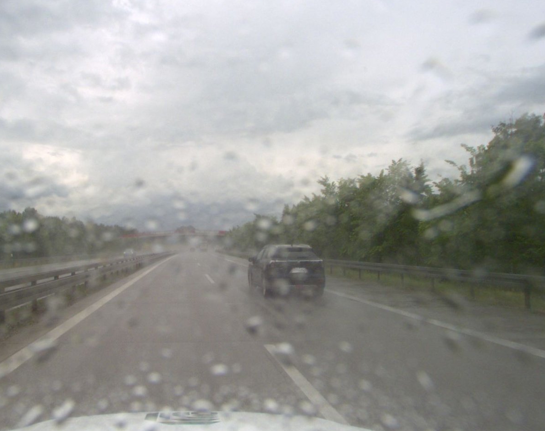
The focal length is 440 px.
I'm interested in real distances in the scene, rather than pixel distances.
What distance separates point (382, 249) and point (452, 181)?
5.45 metres

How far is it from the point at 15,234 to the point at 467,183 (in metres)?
45.5

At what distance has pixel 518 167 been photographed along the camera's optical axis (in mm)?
17524

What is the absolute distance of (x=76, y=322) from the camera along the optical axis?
8490 mm

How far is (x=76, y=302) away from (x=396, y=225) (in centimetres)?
1789

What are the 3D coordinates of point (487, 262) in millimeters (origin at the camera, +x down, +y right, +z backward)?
(1776, 7449, -18200)

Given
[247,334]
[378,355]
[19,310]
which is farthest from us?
[19,310]

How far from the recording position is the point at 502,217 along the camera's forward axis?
17.3m

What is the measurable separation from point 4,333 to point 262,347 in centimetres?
473

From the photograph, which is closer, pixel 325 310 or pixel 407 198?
pixel 325 310

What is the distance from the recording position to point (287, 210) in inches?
1921

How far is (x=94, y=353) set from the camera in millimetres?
5873

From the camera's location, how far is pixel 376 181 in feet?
84.2

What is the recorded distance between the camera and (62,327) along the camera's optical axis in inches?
308

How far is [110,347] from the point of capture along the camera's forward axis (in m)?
6.14

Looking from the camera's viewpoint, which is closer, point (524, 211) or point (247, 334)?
point (247, 334)

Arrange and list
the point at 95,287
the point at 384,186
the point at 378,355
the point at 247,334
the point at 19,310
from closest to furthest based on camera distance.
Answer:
the point at 378,355, the point at 247,334, the point at 19,310, the point at 95,287, the point at 384,186

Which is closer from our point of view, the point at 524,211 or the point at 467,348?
the point at 467,348

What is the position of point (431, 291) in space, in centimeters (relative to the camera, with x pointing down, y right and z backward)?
(238, 471, -1523)

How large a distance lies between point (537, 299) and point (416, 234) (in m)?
9.83

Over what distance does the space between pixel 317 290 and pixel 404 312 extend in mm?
1984

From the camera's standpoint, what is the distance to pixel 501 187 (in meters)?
17.4

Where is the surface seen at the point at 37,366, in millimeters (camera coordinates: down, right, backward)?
(1906, -3010, -5112)
